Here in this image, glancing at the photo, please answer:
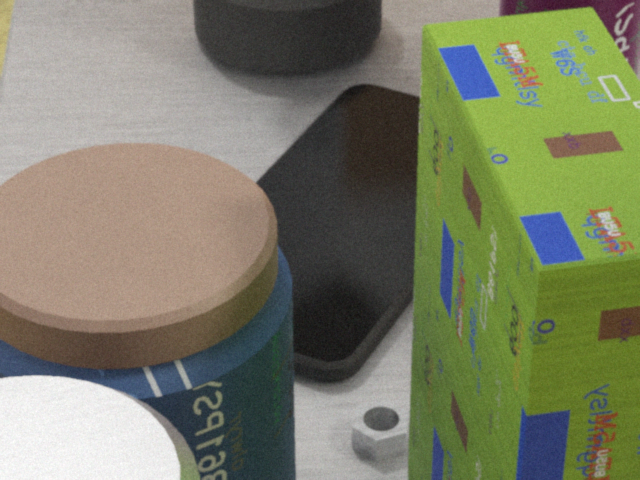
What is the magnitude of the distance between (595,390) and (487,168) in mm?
50

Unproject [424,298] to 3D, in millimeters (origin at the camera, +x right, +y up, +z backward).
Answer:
(26, -15, -433)

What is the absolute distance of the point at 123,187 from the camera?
43.9 cm

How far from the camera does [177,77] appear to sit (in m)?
0.68

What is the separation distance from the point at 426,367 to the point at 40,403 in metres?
0.12

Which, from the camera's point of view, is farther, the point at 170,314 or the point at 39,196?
the point at 39,196

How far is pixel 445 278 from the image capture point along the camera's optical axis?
0.41 metres

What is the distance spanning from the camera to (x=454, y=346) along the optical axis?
406 millimetres

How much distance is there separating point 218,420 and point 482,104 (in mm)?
106

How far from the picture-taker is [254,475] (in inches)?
17.32

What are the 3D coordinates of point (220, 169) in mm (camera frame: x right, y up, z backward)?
(-26, 18, -445)

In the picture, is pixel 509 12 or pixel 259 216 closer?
pixel 259 216

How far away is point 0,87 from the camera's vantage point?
673 millimetres

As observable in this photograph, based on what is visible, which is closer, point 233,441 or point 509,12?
point 233,441

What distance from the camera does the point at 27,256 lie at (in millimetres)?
416

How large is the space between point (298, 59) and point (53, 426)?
1.091 ft

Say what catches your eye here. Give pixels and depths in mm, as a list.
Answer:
- jar [156, 295]: 404 mm

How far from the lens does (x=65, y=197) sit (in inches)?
17.14
